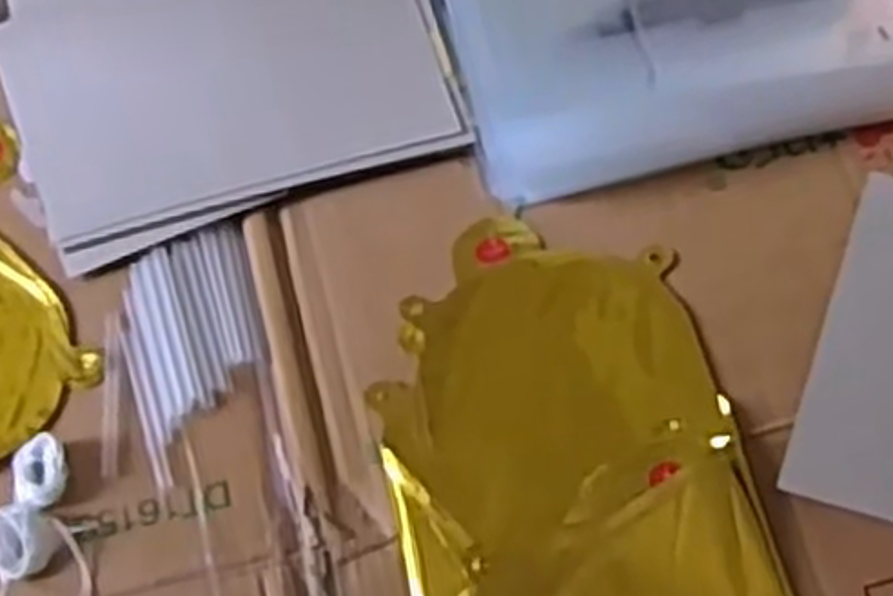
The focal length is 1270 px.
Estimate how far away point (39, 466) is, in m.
0.52
